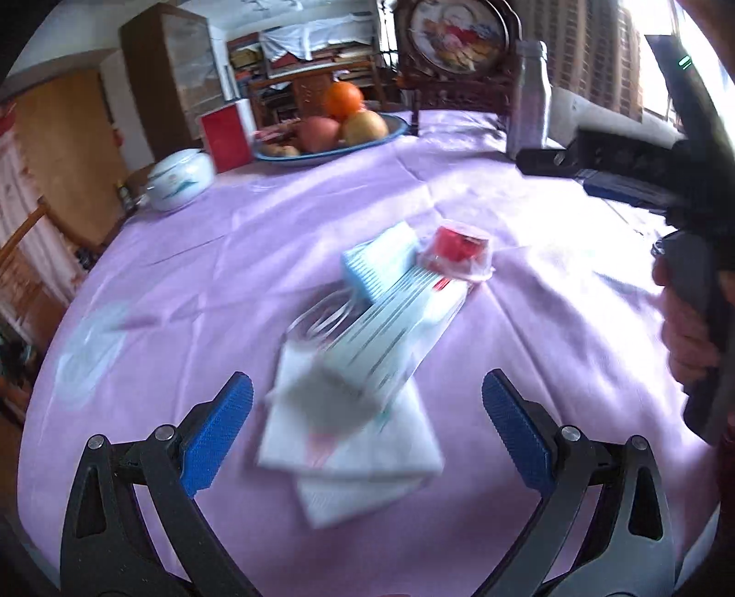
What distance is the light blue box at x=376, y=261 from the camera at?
7.1 in
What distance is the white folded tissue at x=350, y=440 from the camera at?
5.2 in
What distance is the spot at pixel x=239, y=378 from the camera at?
3.9 in
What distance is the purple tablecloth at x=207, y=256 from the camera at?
10.8 in
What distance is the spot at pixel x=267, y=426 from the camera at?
5.5 in
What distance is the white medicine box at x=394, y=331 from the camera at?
5.9 in
